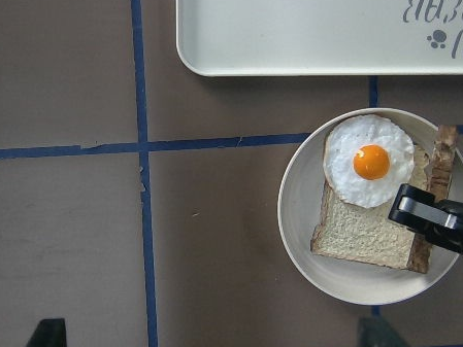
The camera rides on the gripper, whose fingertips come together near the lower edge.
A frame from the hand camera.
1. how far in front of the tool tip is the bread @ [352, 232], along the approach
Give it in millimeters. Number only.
322
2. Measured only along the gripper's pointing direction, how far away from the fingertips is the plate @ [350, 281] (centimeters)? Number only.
32.8
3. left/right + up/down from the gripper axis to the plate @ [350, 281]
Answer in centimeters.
17.4 right / 10.6 down
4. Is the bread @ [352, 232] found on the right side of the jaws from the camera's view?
yes
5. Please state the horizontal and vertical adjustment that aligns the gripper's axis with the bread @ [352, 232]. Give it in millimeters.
172 right / 51 down
